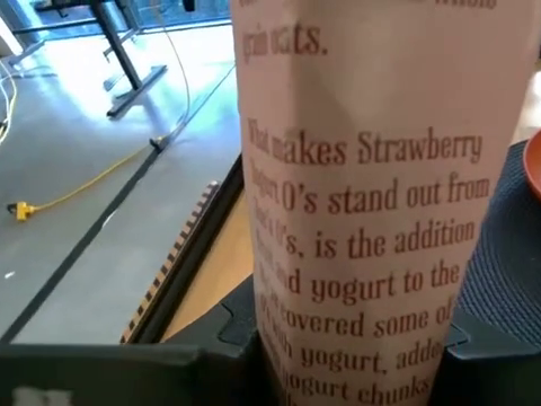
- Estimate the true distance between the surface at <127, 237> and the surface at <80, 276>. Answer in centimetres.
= 26.3
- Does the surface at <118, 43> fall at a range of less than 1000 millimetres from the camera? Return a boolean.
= false
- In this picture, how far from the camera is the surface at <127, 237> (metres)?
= 1.775
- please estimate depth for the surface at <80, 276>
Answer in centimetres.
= 166.2
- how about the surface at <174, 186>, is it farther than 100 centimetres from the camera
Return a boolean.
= true
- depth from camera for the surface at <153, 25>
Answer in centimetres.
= 370.4
